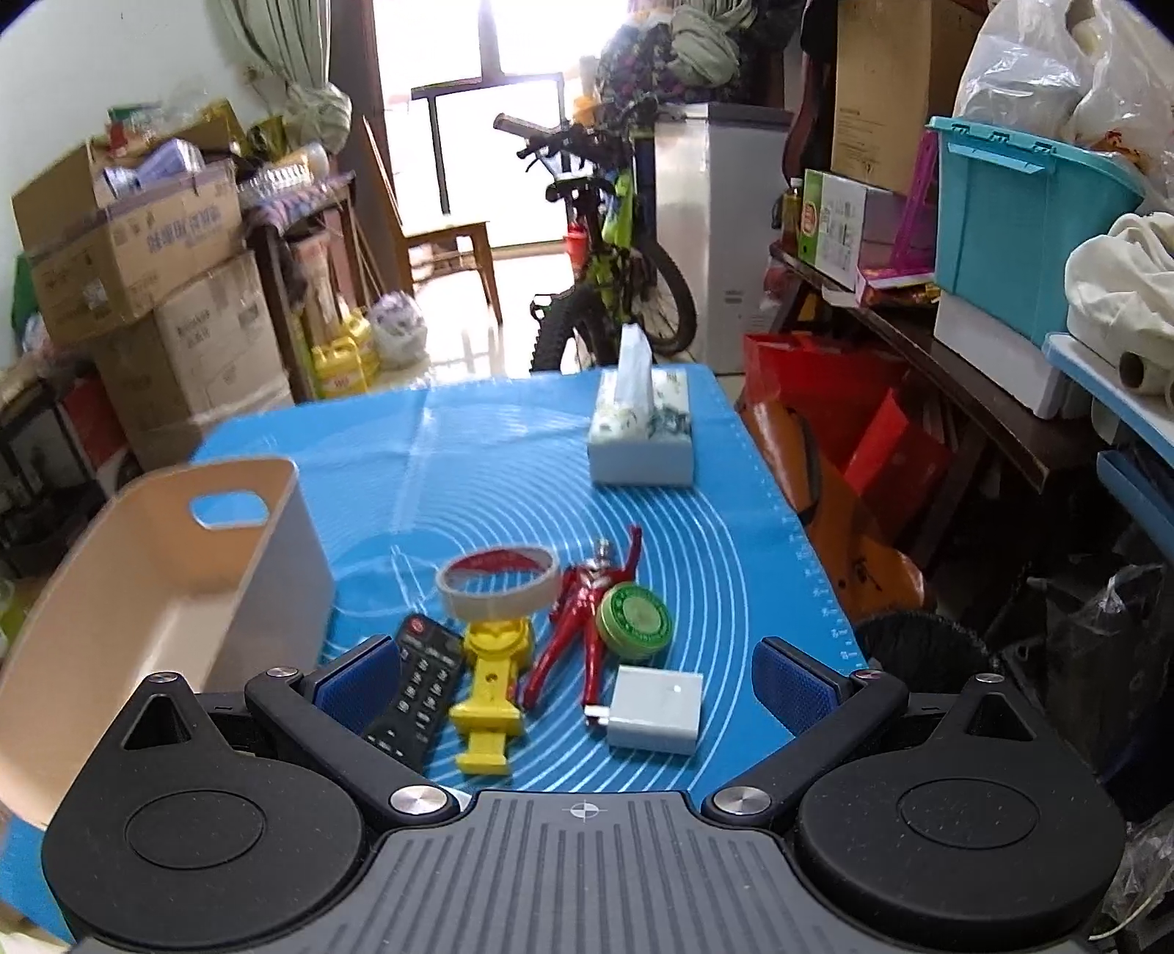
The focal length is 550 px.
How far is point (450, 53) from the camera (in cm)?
209.5
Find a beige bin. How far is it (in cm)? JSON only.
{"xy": [152, 591], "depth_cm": 36.3}
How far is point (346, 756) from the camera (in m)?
0.066
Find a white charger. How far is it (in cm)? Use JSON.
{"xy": [654, 713], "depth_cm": 28.5}
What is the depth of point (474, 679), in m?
0.337
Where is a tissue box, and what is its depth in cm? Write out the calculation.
Pixel: (654, 455)
Endpoints: (590, 427), (690, 427)
Size in the image = 690 - 590 = 100 px
Actual size ≈ 8.6 cm
Depth = focal length * actual size / size in the image = 550 * 8.6 / 100 = 47.3 cm
